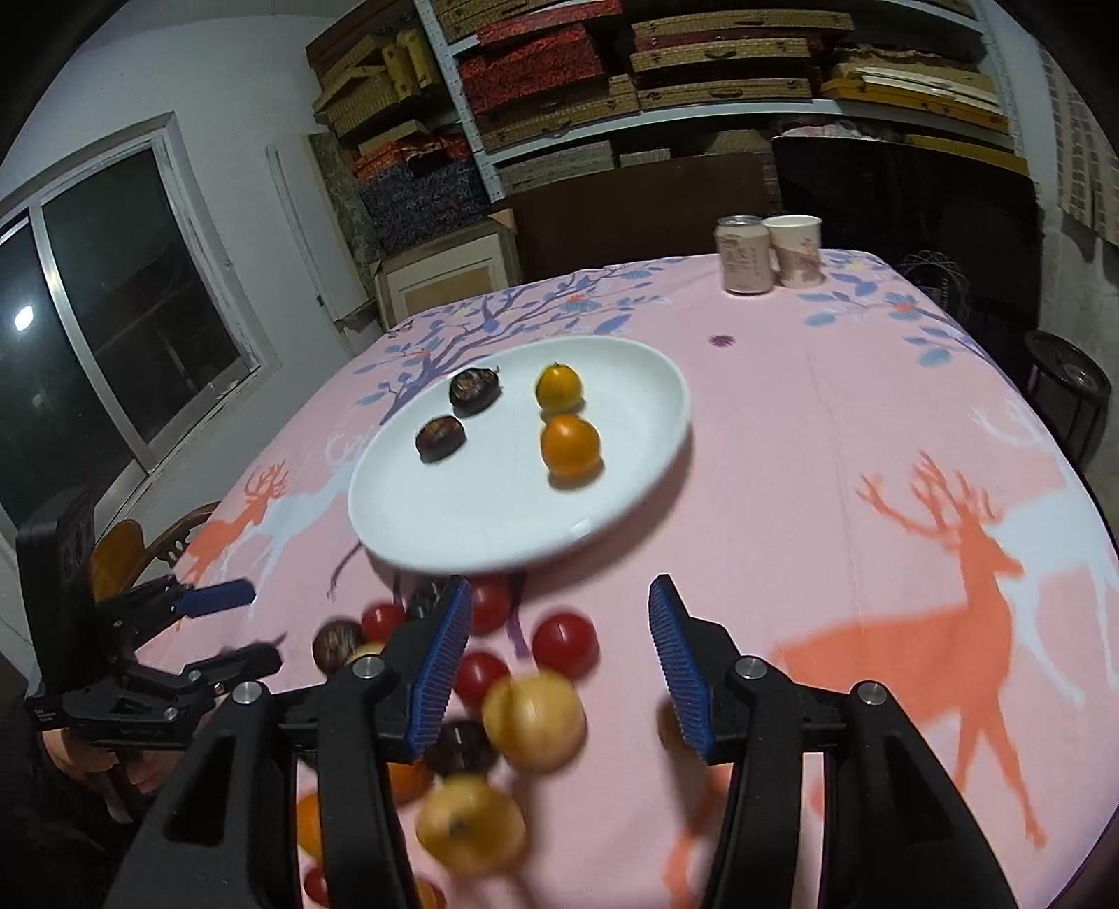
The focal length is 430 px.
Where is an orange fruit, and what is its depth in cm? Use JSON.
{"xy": [568, 440], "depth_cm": 26.2}
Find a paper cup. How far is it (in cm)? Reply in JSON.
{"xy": [794, 235], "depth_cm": 38.5}
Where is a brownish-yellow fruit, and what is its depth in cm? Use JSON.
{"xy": [533, 717], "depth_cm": 14.4}
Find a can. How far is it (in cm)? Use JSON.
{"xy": [740, 235], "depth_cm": 40.2}
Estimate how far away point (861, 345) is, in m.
0.308
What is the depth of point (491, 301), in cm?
67.5
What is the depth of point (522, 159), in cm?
117.3
